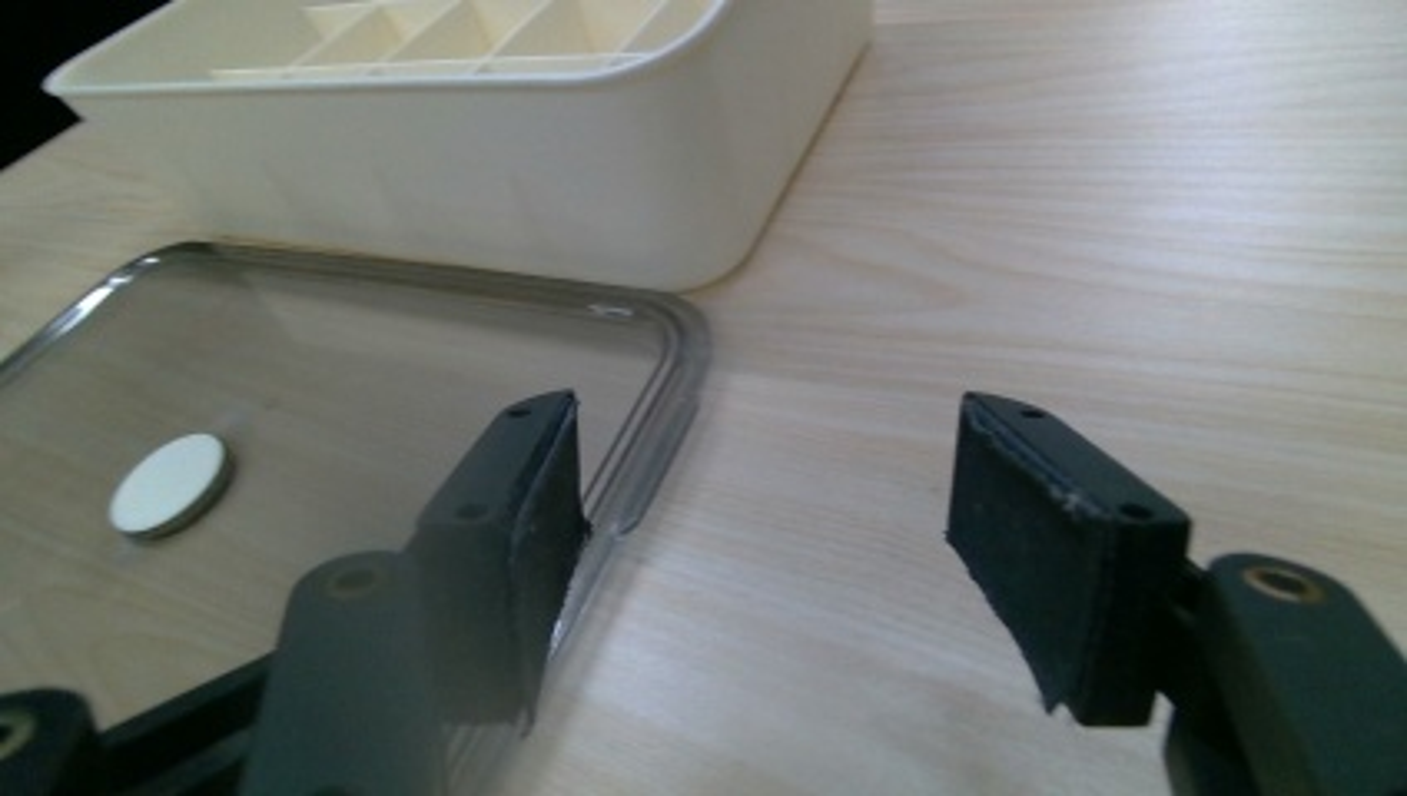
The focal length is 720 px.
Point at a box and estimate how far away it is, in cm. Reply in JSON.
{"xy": [529, 137], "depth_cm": 18.9}
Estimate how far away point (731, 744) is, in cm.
13.8
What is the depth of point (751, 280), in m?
0.225
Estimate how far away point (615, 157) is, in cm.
18.7
